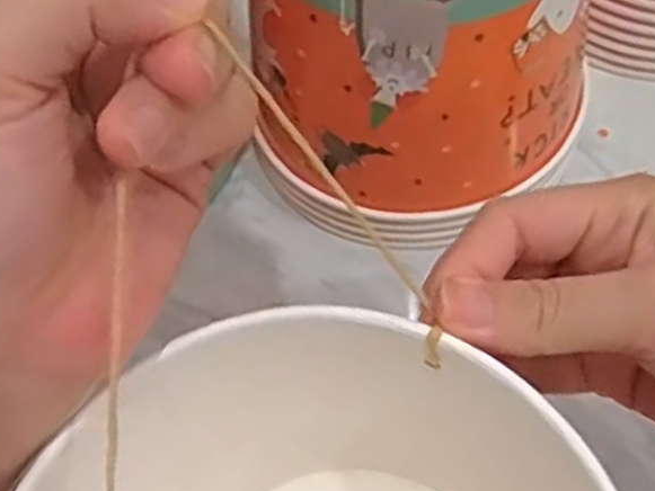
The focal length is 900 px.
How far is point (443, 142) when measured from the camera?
363 millimetres

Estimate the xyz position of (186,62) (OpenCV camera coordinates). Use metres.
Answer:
(-0.030, -0.039, 0.190)

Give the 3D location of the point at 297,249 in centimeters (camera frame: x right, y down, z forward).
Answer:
(-1.4, 0.2, 42.0)

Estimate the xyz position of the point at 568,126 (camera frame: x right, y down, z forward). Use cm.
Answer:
(10.9, -5.4, 41.0)

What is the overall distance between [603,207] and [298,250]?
18.6 cm

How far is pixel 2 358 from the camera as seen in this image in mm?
207

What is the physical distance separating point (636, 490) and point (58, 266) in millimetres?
262

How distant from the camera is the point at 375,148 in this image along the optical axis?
370mm

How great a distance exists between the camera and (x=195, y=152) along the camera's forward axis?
0.217m

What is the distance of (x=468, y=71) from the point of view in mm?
334

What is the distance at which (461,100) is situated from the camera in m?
0.346

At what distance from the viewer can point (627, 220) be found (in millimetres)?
258

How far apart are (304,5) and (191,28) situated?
144 millimetres

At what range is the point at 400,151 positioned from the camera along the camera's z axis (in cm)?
36.7

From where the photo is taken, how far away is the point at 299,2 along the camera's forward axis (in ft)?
1.086
